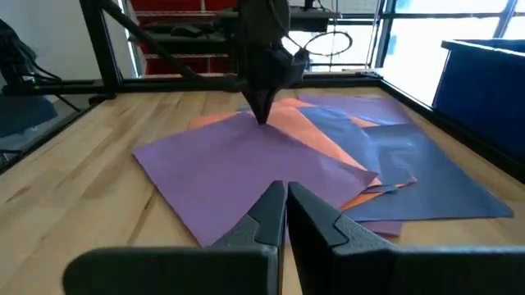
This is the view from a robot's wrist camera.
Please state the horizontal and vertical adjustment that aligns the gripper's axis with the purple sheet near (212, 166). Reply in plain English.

The in-plane displacement from the gripper axis to the purple sheet near (212, 166) amounts to 86 millimeters left and 108 millimeters down.

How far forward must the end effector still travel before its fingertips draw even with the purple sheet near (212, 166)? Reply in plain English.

Around 264 millimeters forward.

